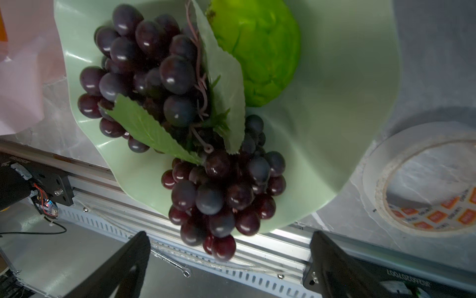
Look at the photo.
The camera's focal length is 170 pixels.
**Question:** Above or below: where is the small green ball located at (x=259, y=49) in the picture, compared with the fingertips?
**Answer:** Above.

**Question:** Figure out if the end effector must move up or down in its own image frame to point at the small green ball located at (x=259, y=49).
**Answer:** Up.

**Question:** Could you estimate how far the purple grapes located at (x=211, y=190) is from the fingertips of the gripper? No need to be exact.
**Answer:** Approx. 3 cm.

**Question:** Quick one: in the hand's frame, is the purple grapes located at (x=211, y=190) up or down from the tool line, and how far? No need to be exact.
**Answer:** 2 cm up.

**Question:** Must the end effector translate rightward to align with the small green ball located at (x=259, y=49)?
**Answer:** Yes.

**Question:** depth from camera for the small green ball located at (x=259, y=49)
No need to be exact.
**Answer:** Approx. 9 cm.

